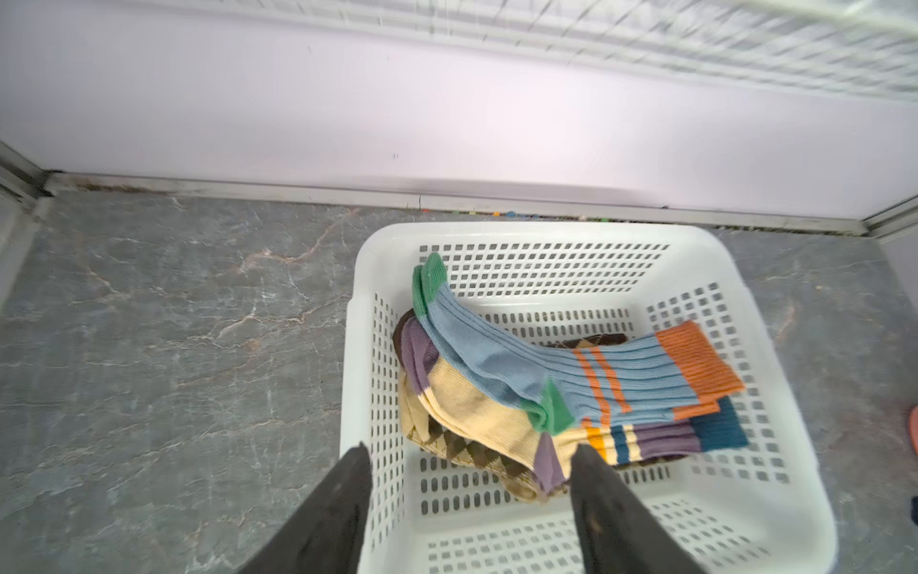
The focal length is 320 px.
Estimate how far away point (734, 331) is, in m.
0.31
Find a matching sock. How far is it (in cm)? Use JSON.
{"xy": [661, 377], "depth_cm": 30.9}
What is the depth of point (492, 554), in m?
0.25
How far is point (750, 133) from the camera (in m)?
0.36
